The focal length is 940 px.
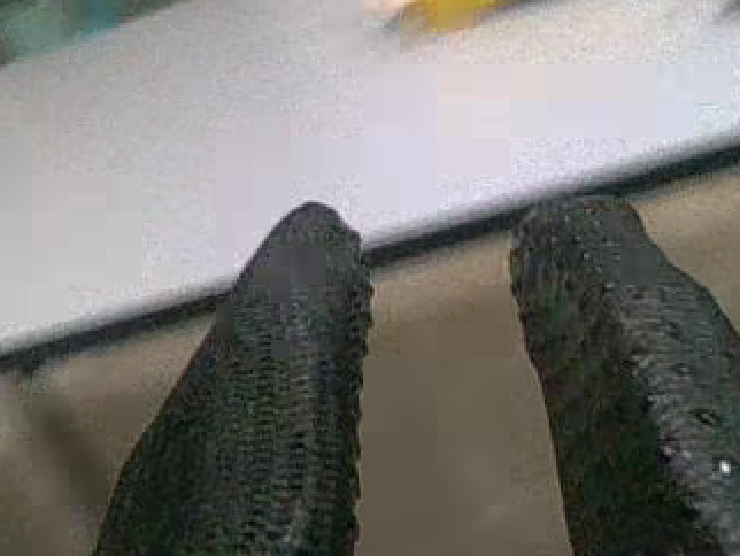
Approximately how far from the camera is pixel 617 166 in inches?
13.22

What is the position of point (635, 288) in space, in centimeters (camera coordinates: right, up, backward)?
(2.1, -0.1, -7.6)

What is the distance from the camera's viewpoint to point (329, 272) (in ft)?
0.288

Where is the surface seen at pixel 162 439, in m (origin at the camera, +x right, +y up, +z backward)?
(-0.015, -0.011, -0.068)

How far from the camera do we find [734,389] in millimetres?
67

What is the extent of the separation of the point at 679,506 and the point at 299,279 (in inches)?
1.47

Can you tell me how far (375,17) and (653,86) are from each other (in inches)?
10.82

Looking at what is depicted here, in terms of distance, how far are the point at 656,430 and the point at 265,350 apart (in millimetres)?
29

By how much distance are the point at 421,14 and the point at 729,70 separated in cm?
23.2

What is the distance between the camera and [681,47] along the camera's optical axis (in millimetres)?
402

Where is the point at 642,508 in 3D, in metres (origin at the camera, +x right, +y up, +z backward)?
(0.018, -0.015, -0.065)

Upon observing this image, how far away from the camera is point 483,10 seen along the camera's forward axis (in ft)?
1.792

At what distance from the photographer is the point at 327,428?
70 millimetres

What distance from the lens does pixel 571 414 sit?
8.2 centimetres

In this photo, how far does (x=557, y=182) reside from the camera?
1.121ft

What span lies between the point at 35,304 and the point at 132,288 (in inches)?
2.09

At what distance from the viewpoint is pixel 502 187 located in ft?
1.154
